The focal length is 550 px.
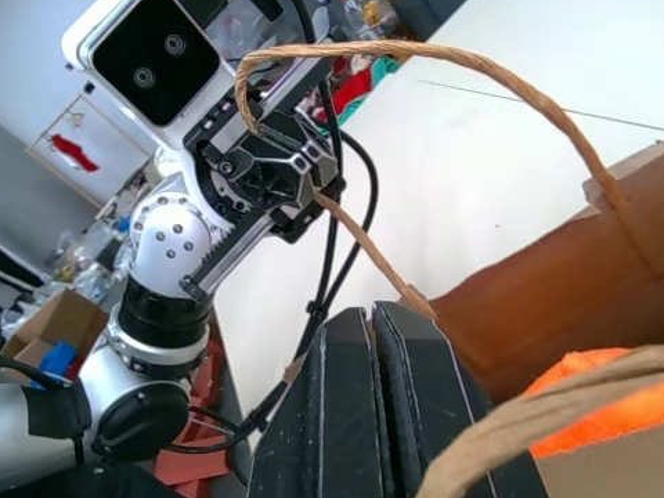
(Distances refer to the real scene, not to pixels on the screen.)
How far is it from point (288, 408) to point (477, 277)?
157 millimetres

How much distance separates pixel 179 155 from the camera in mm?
230

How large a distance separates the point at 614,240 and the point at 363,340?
167mm

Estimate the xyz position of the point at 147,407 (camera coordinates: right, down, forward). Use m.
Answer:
(-0.111, 0.095, 0.324)

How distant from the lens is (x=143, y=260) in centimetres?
30.0

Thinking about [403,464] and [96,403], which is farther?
[96,403]

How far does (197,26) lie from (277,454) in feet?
0.630

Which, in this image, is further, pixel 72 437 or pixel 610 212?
pixel 72 437

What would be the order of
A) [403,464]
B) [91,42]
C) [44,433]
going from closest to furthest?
[403,464] < [91,42] < [44,433]

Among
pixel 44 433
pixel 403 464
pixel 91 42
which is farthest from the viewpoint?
pixel 44 433

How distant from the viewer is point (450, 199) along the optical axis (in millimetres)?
496

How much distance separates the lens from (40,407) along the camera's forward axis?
1.055ft

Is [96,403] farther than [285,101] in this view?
Yes

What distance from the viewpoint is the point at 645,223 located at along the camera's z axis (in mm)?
204

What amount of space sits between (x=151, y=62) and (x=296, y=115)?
0.190 ft

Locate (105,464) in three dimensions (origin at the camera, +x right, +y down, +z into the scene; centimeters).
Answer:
(-14.2, 13.5, 33.8)

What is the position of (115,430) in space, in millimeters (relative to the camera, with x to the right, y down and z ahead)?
(-129, 108, 320)

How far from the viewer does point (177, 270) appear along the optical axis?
301 mm

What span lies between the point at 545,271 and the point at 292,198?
0.336 feet

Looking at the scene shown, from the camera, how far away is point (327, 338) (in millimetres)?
77

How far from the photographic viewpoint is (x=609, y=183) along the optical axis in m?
0.192

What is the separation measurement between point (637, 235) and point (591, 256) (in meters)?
0.018

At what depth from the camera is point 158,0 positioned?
0.661ft
